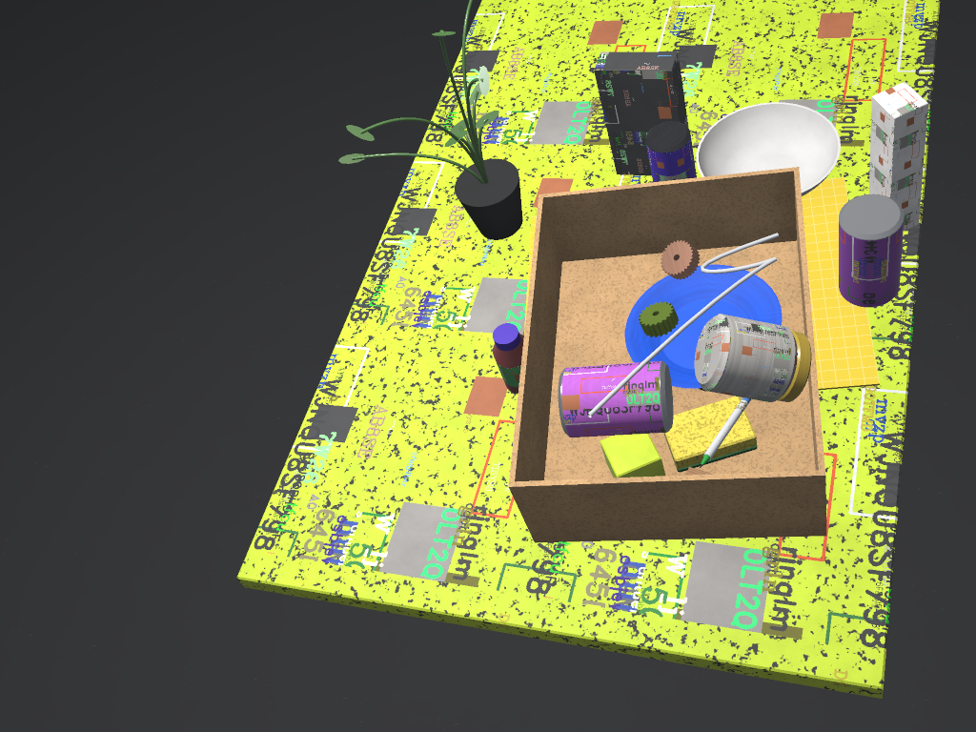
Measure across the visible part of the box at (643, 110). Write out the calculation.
Actual span ≈ 10.2 cm
Edges: (604, 116), (684, 105)
Span in the image = √((684 - 604)² + (116 - 105)²) = 81 px
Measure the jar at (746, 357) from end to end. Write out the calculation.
Actual span ≈ 11.2 cm
Edges: (696, 348), (809, 370)
Span in the image = √((809 - 696)² + (370 - 348)²) = 115 px
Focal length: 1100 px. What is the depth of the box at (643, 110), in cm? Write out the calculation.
Distance from the camera = focal length · actual span / span in the image = 1100 · 10.2 / 81 = 138.5 cm
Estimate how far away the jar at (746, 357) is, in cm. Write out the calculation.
Distance from the camera = focal length · actual span / span in the image = 1100 · 11.2 / 115 = 107.1 cm
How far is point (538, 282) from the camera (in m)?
1.258
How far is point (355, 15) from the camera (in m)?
3.432
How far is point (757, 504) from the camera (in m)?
1.065
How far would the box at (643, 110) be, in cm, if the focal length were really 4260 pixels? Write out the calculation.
Distance from the camera = focal length · actual span / span in the image = 4260 · 10.2 / 81 = 536.4 cm
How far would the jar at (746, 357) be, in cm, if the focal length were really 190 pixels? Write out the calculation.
Distance from the camera = focal length · actual span / span in the image = 190 · 11.2 / 115 = 18.5 cm
